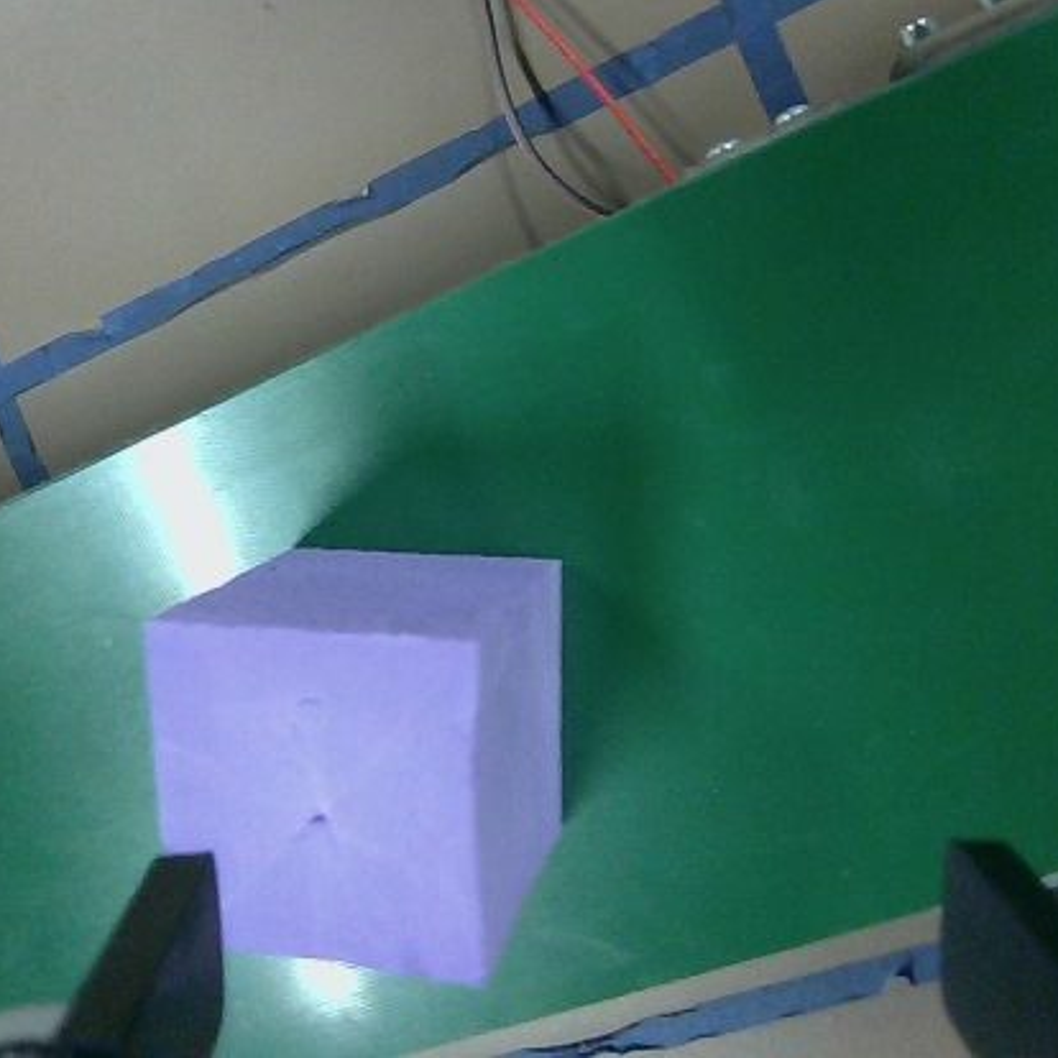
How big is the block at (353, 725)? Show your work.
True size ~ 7.8 cm
Endpoints: (353, 553), (353, 962)
Apparent size = 962 - 553 = 409 px
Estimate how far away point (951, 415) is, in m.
0.223
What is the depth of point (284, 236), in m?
0.343
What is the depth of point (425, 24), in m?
0.326
